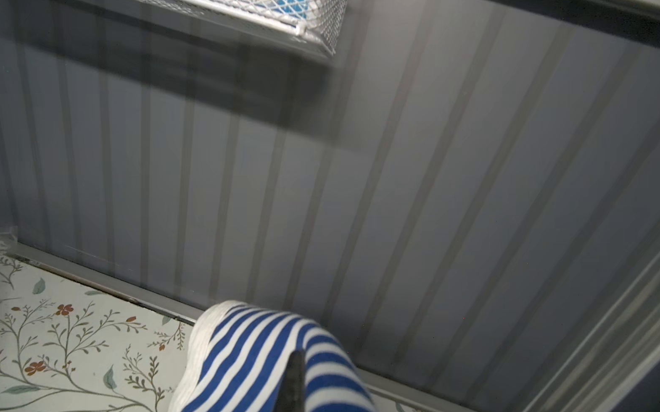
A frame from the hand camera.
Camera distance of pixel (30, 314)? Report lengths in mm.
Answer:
315 millimetres.
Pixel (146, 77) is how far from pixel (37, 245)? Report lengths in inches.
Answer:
13.2 inches.
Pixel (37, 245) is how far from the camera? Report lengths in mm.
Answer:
420 millimetres.
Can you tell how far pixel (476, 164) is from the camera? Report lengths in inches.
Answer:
11.8 inches.
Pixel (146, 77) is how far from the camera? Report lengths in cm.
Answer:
31.4 centimetres.
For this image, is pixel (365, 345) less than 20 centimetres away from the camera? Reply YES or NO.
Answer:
NO.
